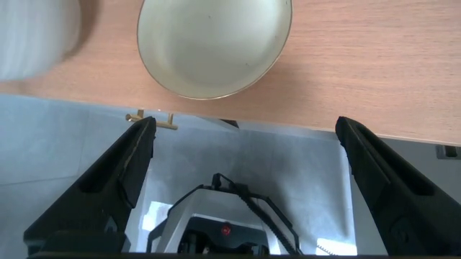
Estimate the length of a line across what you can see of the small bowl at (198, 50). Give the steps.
Physical size ≈ 13.8 cm
Endpoints: (138, 50), (282, 50)
Apparent size = 282 - 138 = 144 px
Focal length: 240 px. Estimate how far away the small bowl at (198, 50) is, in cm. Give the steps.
Distance = focal length · physical size / apparent size = 240 · 13.8 / 144 = 23.0 cm
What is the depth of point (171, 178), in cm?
104.6
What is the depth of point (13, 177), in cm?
50.4
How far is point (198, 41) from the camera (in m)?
0.239
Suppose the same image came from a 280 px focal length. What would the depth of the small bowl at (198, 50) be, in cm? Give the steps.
Distance = focal length · physical size / apparent size = 280 · 13.8 / 144 = 26.8 cm
